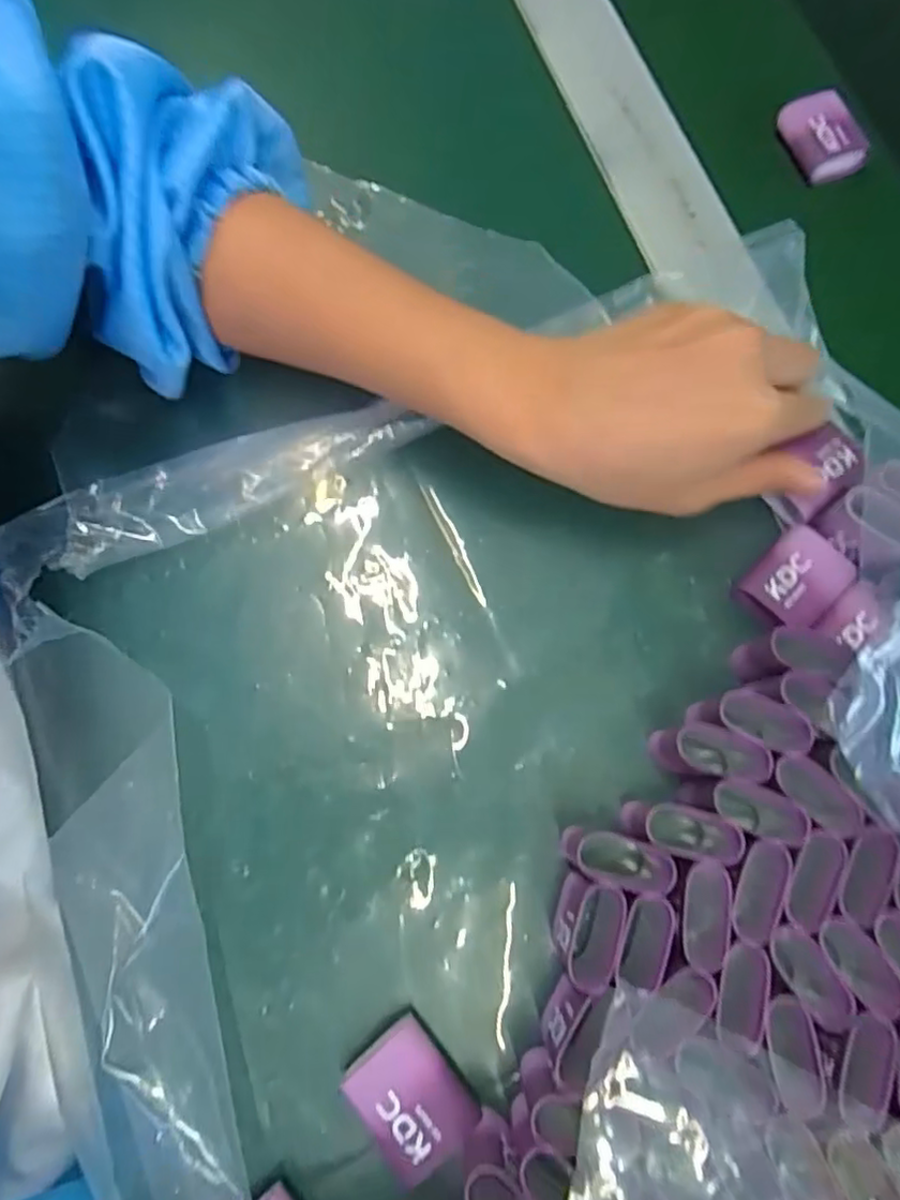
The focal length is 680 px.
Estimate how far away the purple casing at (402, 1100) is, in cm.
25.0
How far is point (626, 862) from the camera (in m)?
0.249
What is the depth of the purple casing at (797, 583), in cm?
29.6
